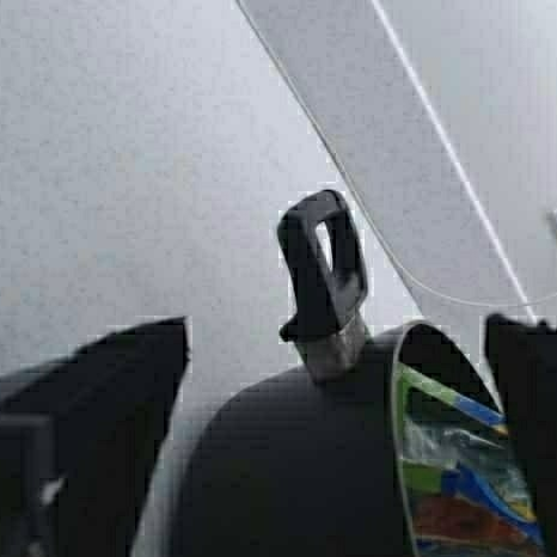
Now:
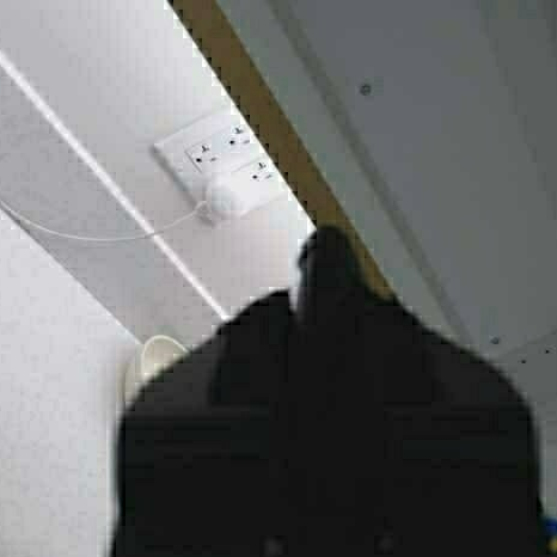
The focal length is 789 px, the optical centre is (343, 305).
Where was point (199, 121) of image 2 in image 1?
out of view
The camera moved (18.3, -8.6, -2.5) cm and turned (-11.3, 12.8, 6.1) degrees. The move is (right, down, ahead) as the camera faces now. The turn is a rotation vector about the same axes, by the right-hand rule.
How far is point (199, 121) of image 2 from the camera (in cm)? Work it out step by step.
Match in image 1: out of view, so can't triangulate
Estimated depth ≈ 70.4 cm
